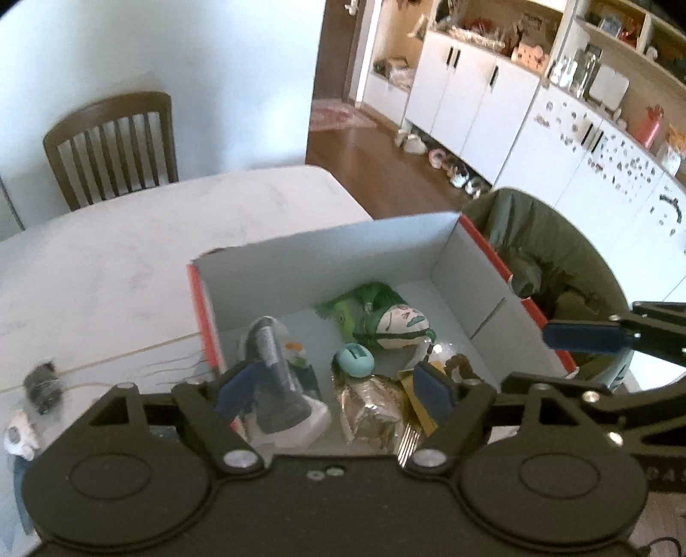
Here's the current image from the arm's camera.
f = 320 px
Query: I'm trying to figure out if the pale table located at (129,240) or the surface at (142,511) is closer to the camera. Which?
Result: The surface at (142,511)
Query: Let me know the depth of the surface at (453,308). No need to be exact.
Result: 38 cm
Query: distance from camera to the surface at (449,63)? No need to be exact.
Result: 166 cm
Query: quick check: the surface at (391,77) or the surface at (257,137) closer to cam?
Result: The surface at (257,137)
